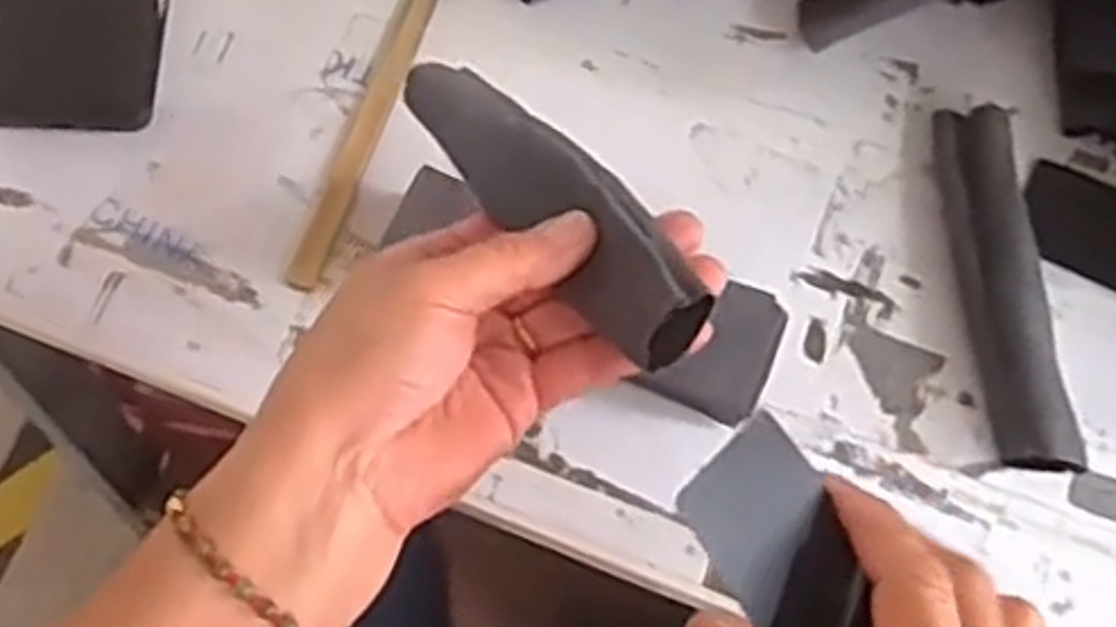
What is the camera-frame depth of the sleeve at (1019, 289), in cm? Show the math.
Edges: (960, 112), (1044, 473)
Actual size parallel to the image plane ≈ 14.8 cm
Size in the image = √((1044 - 960)² + (473 - 112)²) = 371 px
Focal length ≈ 1290 px
Distance = focal length × actual size / size in the image = 1290 × 14.8 / 371 = 51.5 cm
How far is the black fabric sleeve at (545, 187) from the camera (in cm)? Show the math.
Edges: (421, 63), (692, 348)
Actual size parallel to the image plane ≈ 13.1 cm
Size in the image = √((692 - 421)² + (348 - 63)²) = 393 px
Distance = focal length × actual size / size in the image = 1290 × 13.1 / 393 = 43.0 cm
